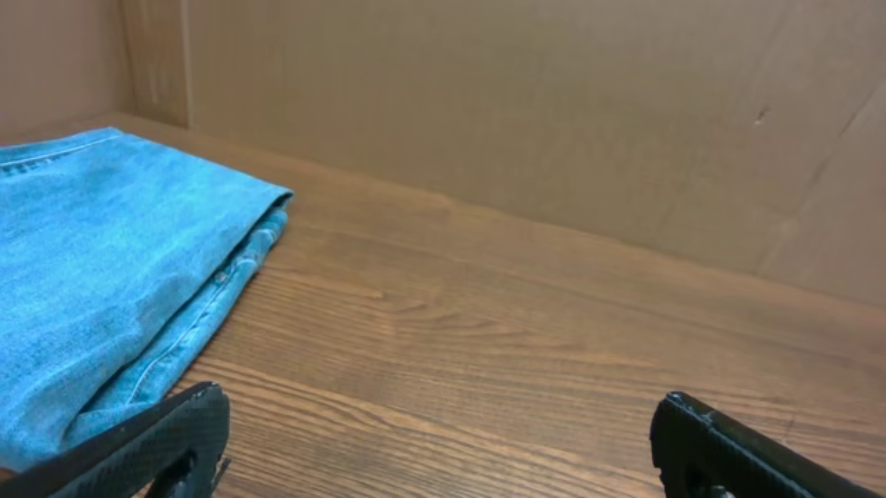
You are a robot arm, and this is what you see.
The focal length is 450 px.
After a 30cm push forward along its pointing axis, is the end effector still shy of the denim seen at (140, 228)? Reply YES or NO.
NO.

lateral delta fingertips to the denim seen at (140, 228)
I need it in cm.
left by 22.8

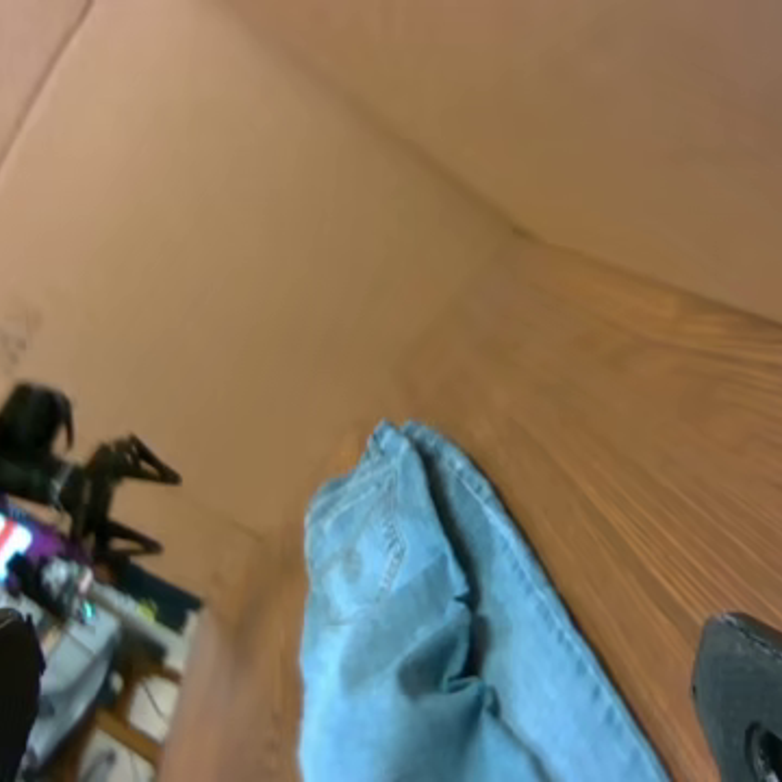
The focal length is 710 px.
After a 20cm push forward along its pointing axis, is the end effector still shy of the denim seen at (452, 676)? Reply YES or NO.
YES.

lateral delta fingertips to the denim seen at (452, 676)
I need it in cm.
right by 5.5

